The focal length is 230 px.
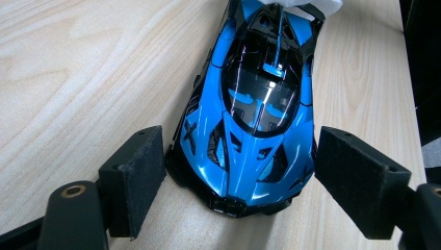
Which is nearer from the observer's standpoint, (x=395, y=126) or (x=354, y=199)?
(x=354, y=199)

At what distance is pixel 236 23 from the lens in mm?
133

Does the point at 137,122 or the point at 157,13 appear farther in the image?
the point at 157,13

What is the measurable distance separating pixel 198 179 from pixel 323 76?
14.3 cm

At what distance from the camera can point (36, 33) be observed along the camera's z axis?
11.6 cm

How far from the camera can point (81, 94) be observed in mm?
110

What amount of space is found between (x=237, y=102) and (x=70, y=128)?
0.077m

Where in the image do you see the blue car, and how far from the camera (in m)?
[255, 104], 0.111 m

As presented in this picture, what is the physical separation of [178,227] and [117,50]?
10.1cm

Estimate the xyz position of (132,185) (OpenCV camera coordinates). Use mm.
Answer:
(-24, 17, 62)

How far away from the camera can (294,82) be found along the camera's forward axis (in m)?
0.123

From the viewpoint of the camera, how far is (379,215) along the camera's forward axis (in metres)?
0.066

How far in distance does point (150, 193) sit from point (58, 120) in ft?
0.200

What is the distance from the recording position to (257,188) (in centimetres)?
9.9

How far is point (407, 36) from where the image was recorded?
0.942 ft

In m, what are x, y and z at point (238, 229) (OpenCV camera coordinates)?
(0.008, 0.048, 0.105)

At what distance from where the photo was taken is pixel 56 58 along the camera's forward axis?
0.114m

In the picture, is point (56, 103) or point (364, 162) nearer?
point (364, 162)
